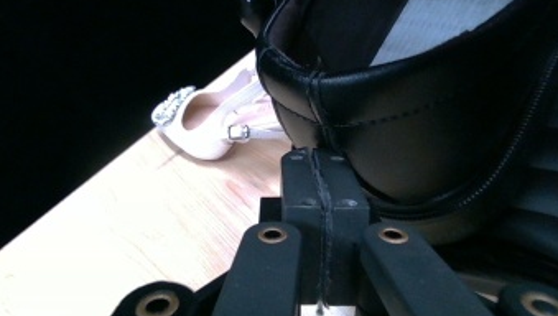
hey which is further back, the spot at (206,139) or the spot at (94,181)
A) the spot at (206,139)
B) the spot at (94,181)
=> B
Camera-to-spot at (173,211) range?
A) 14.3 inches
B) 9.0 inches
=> A
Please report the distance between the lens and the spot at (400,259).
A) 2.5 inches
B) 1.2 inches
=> A
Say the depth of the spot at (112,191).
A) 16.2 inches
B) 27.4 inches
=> A
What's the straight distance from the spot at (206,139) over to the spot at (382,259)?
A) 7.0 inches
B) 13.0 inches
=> B
